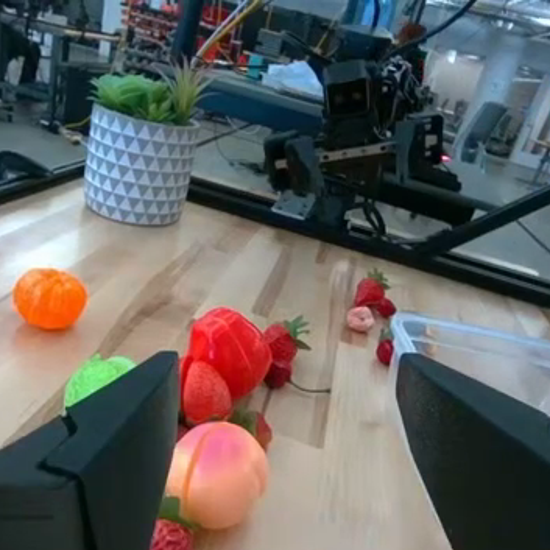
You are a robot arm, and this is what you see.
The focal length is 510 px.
Which side of the jaws is the orange ball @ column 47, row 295 on in the picture, left or right? Answer: left
one word, left or right: which side of the small red strawberry @ column 282, row 376 is the orange ball on in the picture? Answer: left
Can you tell me whether the gripper should move up or down in the image to get away from the small red strawberry @ column 282, row 376? Answer: up
Does pushing the gripper 10 centimeters ahead make its fingertips overshoot the small red strawberry @ column 282, row 376? Write 1 for yes and 0 for no. Answer: 0
Is a 18 centimeters forward movement of the gripper going to undershoot the orange ball with the fingertips? Write 1 for yes and 0 for no. Answer: 1
